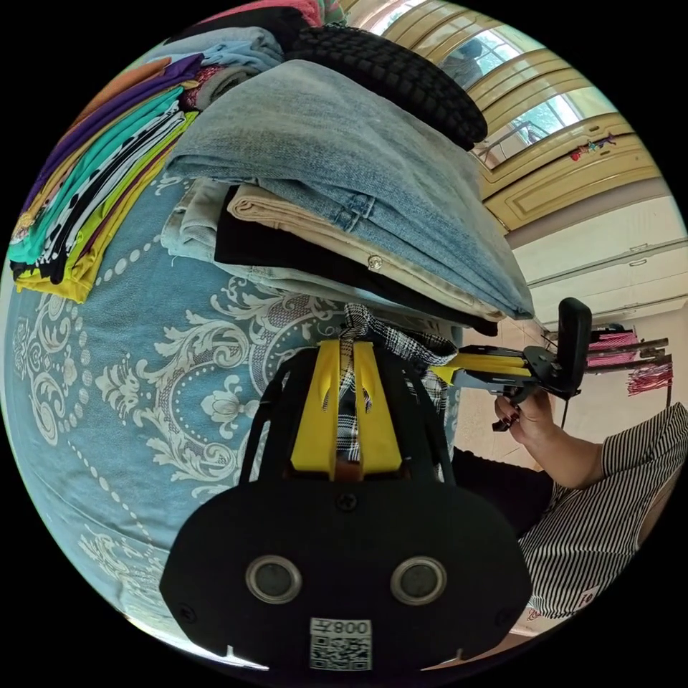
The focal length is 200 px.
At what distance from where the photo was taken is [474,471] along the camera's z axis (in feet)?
0.963

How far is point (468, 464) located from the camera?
0.307 meters
